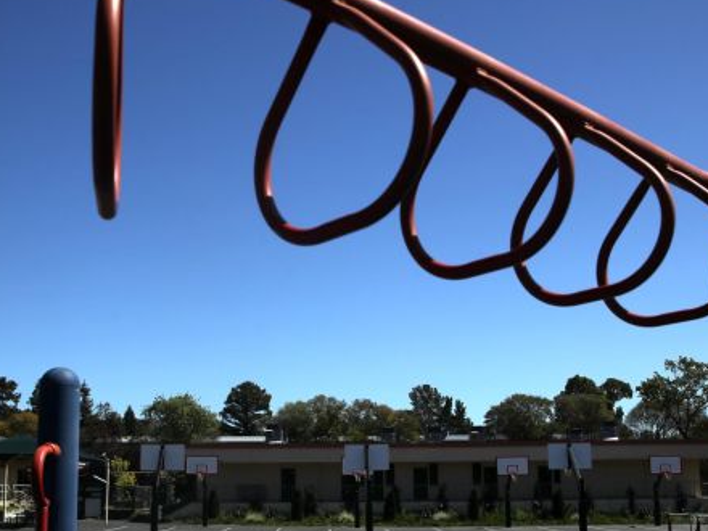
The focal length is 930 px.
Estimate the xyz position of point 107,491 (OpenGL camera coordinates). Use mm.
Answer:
(-12784, -11701, -47552)

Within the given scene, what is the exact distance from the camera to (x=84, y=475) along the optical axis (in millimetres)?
56479

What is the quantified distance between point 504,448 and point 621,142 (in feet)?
165

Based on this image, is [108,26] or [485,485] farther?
[485,485]

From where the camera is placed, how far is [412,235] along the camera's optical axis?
9.96 ft

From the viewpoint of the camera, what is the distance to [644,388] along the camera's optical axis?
7778 centimetres

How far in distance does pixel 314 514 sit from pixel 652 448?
752 inches

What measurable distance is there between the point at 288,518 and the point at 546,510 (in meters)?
13.9

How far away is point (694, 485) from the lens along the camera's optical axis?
173ft

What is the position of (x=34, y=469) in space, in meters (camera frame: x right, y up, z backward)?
(-1.28, -0.82, -3.69)

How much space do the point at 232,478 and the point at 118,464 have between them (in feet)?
44.0

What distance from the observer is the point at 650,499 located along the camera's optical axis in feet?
171

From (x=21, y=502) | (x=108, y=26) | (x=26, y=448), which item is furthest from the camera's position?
(x=21, y=502)

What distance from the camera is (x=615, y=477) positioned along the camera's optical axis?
5268 centimetres

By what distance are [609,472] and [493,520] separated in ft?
28.2

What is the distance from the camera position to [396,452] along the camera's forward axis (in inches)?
2059

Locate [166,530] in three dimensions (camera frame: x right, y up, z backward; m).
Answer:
(-8.74, -12.35, -42.83)

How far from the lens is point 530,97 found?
2.85 metres

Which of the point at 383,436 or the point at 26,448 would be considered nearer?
the point at 26,448

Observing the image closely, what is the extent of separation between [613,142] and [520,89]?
0.47m

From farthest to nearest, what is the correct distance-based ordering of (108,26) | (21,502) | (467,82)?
(21,502)
(467,82)
(108,26)

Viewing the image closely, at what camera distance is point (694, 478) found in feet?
172

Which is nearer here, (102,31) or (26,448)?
(102,31)
